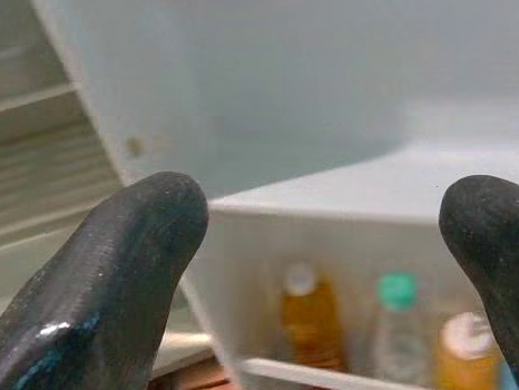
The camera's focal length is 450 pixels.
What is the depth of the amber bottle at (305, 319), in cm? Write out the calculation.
True span ≈ 5.4 cm
Opposite edges: (284, 324), (337, 313)
Span in pixels = √((337 − 284)² + (324 − 313)²) = 54 px
Distance from the camera = focal length × true span / span in pixels = 450 × 5.4 / 54 = 45.0 cm
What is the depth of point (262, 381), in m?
0.489
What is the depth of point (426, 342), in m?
0.411
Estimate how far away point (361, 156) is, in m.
0.335
